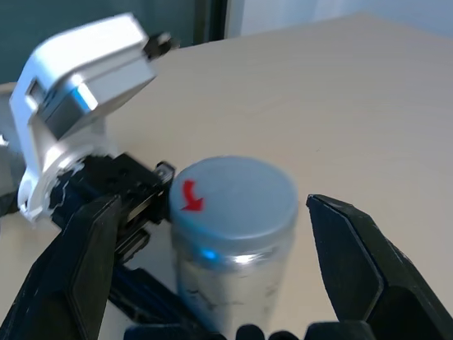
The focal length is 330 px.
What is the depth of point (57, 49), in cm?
12.2
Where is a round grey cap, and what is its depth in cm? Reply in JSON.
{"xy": [234, 203], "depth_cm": 12.4}
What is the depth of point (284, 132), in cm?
49.0
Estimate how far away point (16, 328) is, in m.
0.067
